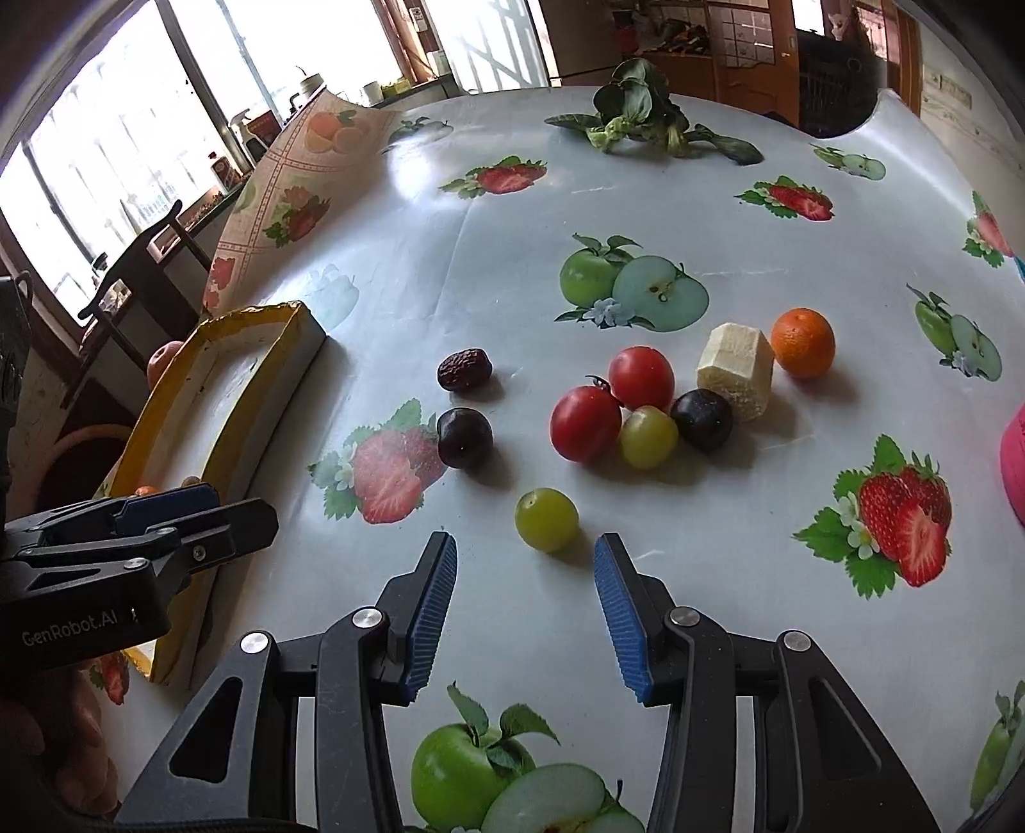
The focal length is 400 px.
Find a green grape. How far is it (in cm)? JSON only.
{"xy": [546, 516], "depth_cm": 14.3}
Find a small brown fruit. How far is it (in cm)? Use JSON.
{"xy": [467, 368], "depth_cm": 20.3}
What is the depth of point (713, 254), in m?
0.215
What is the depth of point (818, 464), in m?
0.138
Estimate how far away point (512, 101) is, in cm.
33.9
